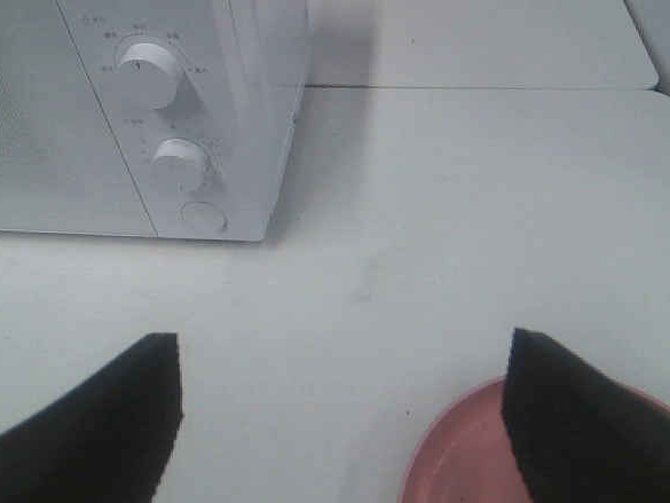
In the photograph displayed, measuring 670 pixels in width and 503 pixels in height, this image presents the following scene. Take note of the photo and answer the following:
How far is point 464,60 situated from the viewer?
66.3 cm

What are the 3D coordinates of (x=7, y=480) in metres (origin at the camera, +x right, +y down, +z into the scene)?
(-0.038, 0.027, 0.069)

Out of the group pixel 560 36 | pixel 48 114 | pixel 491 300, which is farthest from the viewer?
pixel 560 36

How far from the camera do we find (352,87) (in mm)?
645

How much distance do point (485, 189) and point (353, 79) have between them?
0.219 metres

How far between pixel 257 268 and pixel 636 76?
0.473 metres

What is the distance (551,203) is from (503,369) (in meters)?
0.180

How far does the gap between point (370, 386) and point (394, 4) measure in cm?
54.9

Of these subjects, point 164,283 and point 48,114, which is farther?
point 164,283

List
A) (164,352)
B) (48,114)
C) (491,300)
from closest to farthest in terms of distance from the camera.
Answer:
(164,352) → (48,114) → (491,300)

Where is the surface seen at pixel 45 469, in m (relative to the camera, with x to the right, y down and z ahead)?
(-0.035, 0.026, 0.072)

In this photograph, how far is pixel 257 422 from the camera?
400 millimetres

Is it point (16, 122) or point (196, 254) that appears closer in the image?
point (16, 122)

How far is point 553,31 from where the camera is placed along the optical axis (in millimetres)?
692

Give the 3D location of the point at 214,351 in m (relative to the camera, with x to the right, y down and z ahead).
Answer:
(-0.091, 0.075, 0.438)

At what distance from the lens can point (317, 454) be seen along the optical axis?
385 millimetres

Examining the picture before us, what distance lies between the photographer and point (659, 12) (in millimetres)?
647

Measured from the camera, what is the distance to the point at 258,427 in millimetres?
398

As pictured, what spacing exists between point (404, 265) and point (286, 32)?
239 millimetres

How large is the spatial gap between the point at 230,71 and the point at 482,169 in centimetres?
28.4

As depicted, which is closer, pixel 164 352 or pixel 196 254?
pixel 164 352

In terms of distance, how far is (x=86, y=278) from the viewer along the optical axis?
0.488 metres

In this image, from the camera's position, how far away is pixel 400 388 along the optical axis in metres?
0.410
